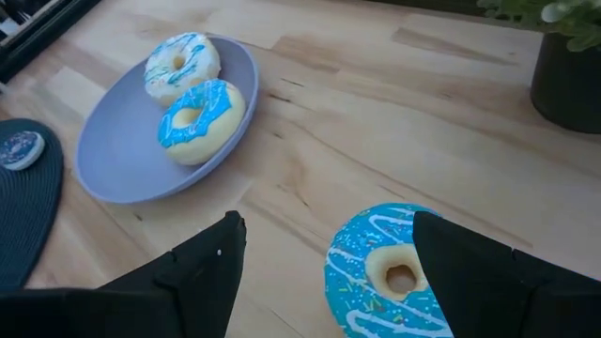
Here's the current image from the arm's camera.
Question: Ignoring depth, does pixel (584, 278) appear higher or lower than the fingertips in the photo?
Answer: Lower.

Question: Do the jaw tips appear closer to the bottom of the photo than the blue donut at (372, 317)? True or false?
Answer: False.

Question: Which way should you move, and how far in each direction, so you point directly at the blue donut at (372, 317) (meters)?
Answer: right 0.024, down 0.063

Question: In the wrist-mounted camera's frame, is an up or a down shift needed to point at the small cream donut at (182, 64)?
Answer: up

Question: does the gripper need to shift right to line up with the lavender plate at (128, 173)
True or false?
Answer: False.

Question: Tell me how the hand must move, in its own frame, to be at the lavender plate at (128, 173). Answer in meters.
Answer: left 0.173, down 0.045, forward 0.171

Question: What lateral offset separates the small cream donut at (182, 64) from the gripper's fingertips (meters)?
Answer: left 0.129

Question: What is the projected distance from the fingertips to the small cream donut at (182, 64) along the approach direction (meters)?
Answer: 0.225

